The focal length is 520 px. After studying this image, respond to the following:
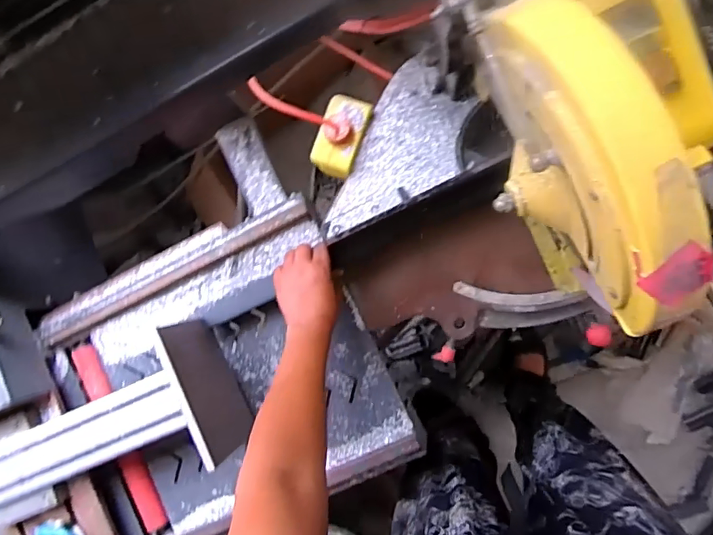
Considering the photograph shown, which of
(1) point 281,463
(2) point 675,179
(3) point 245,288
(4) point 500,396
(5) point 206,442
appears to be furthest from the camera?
(4) point 500,396

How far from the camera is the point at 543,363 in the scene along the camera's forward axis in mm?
1309

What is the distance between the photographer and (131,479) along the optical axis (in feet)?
2.58

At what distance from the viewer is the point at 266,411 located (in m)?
0.52

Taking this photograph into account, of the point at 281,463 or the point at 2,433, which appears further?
the point at 2,433

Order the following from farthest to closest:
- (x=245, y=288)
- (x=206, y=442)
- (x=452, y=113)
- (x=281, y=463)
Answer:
(x=245, y=288)
(x=452, y=113)
(x=206, y=442)
(x=281, y=463)

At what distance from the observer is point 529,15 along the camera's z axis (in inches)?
16.58

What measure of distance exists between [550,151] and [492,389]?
1.05 metres

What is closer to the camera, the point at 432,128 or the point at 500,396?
the point at 432,128

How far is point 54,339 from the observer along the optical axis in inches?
31.09

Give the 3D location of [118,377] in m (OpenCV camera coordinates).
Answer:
(-0.375, 0.172, 0.802)

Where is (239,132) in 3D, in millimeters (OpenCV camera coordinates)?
(-183, -210, 802)

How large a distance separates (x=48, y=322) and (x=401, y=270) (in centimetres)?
57.4

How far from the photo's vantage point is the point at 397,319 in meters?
0.73

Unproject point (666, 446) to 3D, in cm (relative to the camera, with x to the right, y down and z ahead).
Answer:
(78.8, 45.5, 134.9)

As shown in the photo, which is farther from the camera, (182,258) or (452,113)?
(182,258)

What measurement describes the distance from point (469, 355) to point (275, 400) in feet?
3.14

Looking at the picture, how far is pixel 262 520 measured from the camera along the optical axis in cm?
39.1

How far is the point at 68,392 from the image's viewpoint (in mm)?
797

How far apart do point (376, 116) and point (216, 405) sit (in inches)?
17.89

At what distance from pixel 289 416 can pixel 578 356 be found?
1.08 m

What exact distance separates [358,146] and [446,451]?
52.3cm

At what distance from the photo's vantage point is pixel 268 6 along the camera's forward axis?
0.871ft
